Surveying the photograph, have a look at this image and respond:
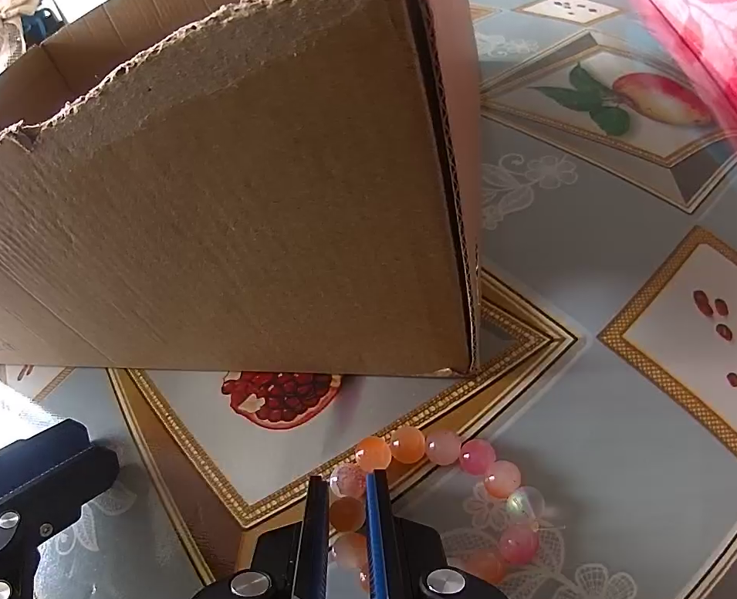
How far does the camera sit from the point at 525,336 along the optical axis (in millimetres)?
141

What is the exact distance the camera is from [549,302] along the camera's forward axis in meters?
0.146

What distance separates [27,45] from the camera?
1.400 meters

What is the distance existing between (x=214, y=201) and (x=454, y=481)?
0.300 feet

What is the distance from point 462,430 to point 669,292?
84 mm

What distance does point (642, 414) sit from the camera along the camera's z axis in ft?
0.375

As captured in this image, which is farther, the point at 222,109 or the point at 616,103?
the point at 616,103

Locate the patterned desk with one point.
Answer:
(690,411)

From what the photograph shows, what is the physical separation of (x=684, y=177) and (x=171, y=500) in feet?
0.759

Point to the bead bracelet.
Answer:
(443, 449)

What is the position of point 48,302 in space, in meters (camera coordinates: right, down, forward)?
(-0.109, -0.003, 0.136)

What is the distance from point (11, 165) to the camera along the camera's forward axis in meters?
0.082

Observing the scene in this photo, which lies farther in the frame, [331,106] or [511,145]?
[511,145]

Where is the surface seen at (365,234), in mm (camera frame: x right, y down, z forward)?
(-1, -13, 93)

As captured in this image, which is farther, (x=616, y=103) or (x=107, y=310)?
(x=616, y=103)

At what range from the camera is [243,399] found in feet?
0.500

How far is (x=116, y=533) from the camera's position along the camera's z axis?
132mm

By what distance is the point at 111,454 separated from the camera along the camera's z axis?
0.142m

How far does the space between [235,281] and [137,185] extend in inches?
1.38
